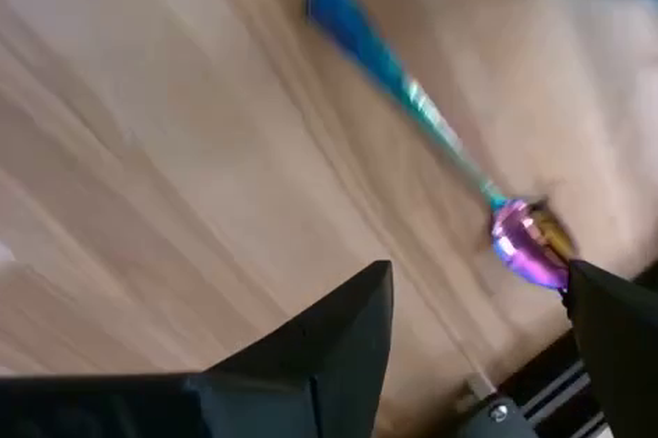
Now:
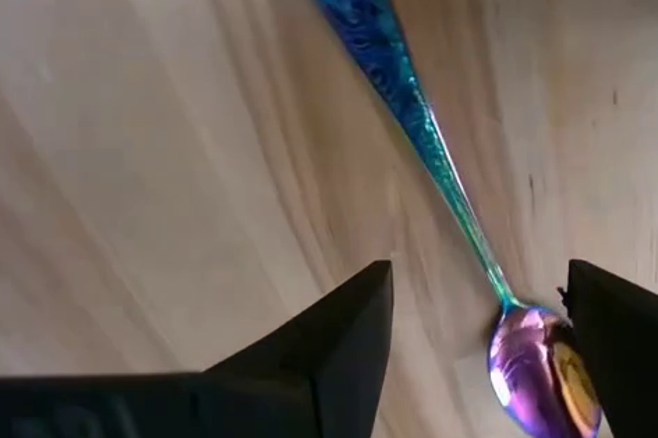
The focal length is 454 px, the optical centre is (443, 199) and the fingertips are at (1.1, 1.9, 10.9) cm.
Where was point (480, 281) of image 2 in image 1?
[475, 195]
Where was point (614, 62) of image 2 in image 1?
[510, 28]
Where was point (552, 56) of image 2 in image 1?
[476, 32]
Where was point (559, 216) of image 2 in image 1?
[512, 133]
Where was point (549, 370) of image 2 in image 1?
[538, 231]
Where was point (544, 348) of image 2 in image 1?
[529, 220]
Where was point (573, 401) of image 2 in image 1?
[556, 241]
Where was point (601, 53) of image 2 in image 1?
[502, 24]
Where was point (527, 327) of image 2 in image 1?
[515, 210]
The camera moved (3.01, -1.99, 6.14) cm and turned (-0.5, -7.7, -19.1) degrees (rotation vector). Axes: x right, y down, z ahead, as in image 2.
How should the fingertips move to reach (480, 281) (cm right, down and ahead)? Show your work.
In image 1: (475, 195)
Lens distortion: small
Corrected for the turn = (475, 195) rotated by (0.5, 7.7, 19.1) degrees = (536, 212)
Disparity in y = 212 - 281 = -69 px
Pixels from centre = 212 - 199 = 13 px
Depth = (focal length · move down - pixels from centre · move ahead) / disparity = (454 · (-1.99) - 13 · 6.14) / (-69) = (-903.46 - 79.82) / (-69) = -983.28 / (-69) = 14.3 cm
Right of the camera = (x - centre x) · depth / focal length = (480 - 443) · 14.3 / 454 = 1.2 cm
Down from the camera = (y - centre y) · depth / focal length = (281 - 199) · 14.3 / 454 = 2.6 cm
From the fingertips = (right, down, depth) - fingertips = (1.2, 2.6, 14.3) - (1.1, 1.9, 10.9) = (0.1, 0.7, 3.4) cm
Would closing now pinch that exact spot? no
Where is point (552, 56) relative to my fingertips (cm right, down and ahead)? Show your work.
In image 1: (476, 32)
Lens distortion: small
Corrected for the turn = (476, 32) rotated by (0.5, 7.7, 19.1) degrees = (593, 54)
Disparity in x = 593 - 552 = 41 px
Pixels from centre = 593 - 443 = 150 px
Depth = (focal length · move right - pixels from centre · move ahead) / disparity = (454 · 3.01 - 150 · 6.14) / 41 = (1366.54 - 921) / 41 = 445.54 / 41 = 10.9 cm
Right of the camera = (x - centre x) · depth / focal length = (552 - 443) · 10.9 / 454 = 2.6 cm
Down from the camera = (y - centre y) · depth / focal length = (56 - 199) · 10.9 / 454 = -3.4 cm
From the fingertips = (right, down, depth) - fingertips = (2.6, -3.4, 10.9) - (1.1, 1.9, 10.9) = (1.5, -5.3, 0.0) cm
Would closing now pinch that exact spot? no
